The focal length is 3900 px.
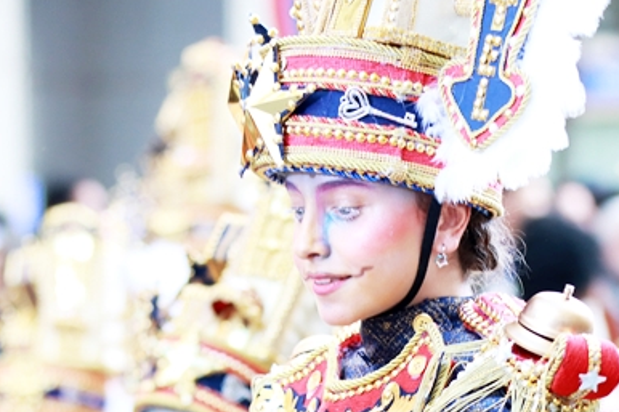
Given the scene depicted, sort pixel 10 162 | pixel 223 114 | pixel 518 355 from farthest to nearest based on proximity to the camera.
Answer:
pixel 10 162 → pixel 223 114 → pixel 518 355

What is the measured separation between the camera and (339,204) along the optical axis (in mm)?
6246

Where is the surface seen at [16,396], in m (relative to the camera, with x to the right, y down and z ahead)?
(-0.85, 0.55, 11.30)

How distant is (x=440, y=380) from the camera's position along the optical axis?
20.4 ft

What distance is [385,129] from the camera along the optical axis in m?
6.13

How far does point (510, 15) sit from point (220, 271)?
10.5 feet

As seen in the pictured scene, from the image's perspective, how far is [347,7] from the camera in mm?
6452

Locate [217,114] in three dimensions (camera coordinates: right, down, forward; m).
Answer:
(-0.36, -0.36, 15.36)

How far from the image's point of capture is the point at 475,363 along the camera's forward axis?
6.11m

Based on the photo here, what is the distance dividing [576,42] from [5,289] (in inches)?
236

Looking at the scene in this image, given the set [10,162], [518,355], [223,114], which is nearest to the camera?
[518,355]

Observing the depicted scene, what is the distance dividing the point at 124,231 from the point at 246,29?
14867 mm

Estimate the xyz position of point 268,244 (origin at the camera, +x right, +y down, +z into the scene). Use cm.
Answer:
(-10, 9, 909)

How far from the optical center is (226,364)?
28.7 ft

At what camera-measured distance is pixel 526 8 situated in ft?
19.7

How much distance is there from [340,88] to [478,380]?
522 millimetres

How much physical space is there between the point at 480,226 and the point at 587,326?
2.22 ft

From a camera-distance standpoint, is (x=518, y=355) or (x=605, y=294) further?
(x=605, y=294)

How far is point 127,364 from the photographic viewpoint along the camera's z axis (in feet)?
36.8

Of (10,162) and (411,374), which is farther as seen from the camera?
(10,162)

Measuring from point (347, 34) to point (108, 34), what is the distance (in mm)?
24132

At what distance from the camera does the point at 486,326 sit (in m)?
6.37

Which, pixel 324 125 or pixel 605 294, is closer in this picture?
pixel 324 125
